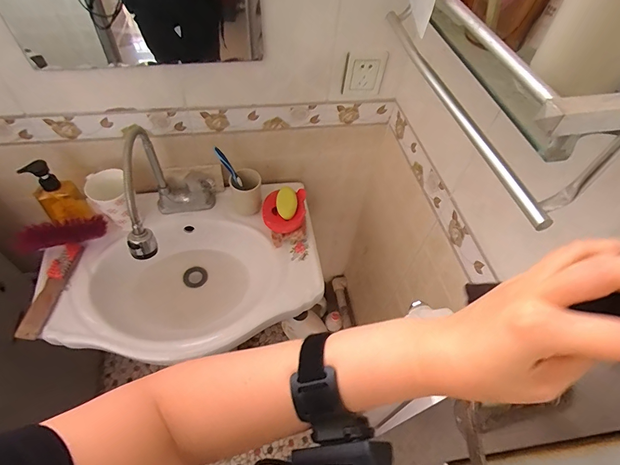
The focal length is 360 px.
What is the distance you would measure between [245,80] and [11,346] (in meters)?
0.747

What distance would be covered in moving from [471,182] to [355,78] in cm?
32.0

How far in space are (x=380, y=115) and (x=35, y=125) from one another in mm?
718

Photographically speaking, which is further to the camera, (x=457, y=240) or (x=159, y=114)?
(x=159, y=114)

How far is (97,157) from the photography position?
2.629 feet

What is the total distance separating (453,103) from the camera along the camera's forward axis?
1.443 ft

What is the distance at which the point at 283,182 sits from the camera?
938mm

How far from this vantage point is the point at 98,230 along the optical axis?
78.4 centimetres

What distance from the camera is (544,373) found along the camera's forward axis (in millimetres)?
194

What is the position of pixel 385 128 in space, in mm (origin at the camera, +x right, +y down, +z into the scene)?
(183, -254, 870)

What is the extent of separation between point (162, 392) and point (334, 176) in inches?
31.61

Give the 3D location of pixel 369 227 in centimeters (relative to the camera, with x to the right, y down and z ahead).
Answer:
(18.0, -1.5, 108.8)

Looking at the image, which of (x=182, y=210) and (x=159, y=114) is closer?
(x=159, y=114)

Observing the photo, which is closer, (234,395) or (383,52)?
(234,395)

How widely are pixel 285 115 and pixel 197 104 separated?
0.606 feet

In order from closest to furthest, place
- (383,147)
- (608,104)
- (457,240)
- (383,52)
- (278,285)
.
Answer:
1. (608,104)
2. (457,240)
3. (383,52)
4. (278,285)
5. (383,147)

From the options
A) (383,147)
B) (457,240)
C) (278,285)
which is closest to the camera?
(457,240)

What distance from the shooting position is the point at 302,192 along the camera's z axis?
2.811 ft

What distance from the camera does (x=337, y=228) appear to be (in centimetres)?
119.4

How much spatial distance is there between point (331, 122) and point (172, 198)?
1.348ft

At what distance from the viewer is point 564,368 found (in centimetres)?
19.2

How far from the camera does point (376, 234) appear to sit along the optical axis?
106.6 centimetres

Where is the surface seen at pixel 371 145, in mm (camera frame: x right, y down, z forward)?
(158, -222, 914)
